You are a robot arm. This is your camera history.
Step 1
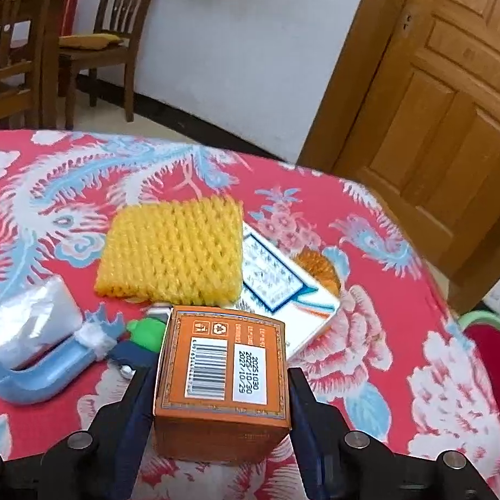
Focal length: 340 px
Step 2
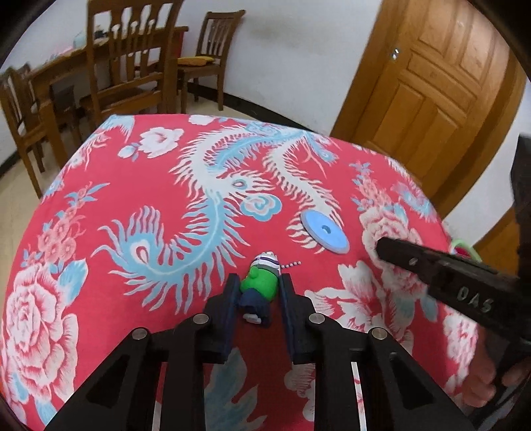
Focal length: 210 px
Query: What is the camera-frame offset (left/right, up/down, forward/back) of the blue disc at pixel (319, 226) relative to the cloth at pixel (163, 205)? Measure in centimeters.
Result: right 13.5cm, down 1.8cm, forward 1.8cm
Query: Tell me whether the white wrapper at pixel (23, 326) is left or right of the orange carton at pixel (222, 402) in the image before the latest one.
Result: left
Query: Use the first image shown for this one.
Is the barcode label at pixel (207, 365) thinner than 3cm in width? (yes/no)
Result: yes
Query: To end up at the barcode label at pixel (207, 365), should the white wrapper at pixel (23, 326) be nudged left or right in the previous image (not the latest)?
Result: right
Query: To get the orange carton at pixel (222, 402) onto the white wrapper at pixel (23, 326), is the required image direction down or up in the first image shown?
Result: up
